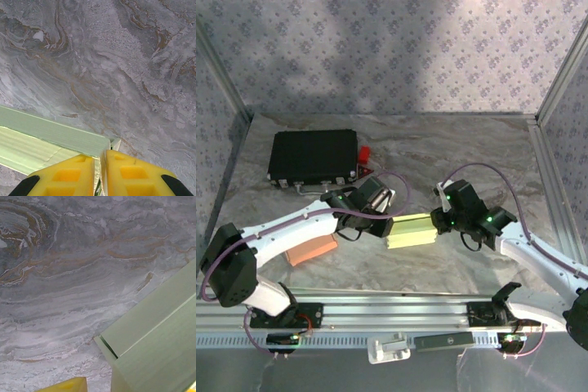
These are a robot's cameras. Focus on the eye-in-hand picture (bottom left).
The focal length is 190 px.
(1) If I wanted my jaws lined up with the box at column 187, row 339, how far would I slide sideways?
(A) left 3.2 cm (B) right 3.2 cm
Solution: B
